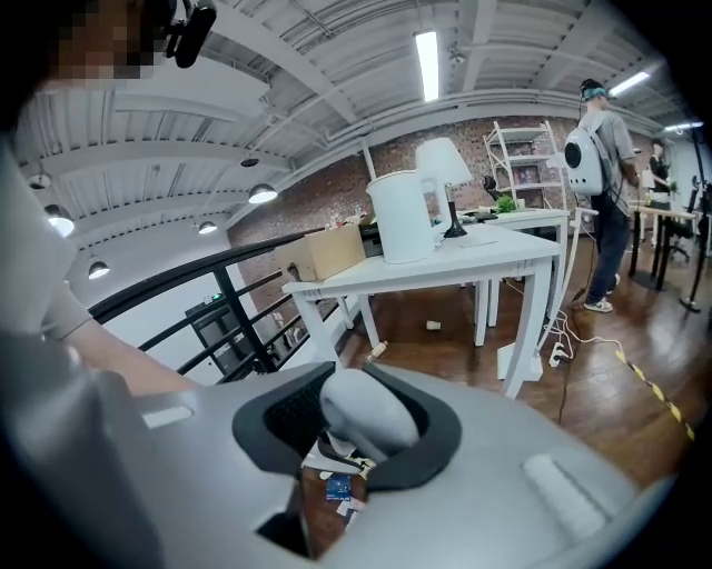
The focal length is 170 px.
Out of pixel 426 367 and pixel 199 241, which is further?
pixel 199 241

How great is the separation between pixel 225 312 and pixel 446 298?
6484 mm

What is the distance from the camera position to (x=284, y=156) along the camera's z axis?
3183 millimetres

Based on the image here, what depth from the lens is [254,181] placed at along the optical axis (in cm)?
384.8

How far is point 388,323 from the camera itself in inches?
58.99

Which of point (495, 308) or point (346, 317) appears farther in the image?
point (346, 317)

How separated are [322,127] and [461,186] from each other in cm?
272.3

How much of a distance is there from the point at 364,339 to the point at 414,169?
118.03 inches

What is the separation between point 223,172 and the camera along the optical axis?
277.3 cm

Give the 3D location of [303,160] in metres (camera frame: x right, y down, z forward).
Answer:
(-1.143, -2.798, 3.381)

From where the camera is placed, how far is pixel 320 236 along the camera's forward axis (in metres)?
0.47

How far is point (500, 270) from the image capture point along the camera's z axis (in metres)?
0.33

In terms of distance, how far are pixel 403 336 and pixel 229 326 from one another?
629.6cm

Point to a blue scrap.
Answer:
[338, 490]

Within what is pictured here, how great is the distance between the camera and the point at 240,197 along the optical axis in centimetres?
413.8

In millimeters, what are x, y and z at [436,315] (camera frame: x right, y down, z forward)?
(760, 319, 1396)

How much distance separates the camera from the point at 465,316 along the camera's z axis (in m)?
1.23

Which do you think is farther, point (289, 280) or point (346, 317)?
point (346, 317)
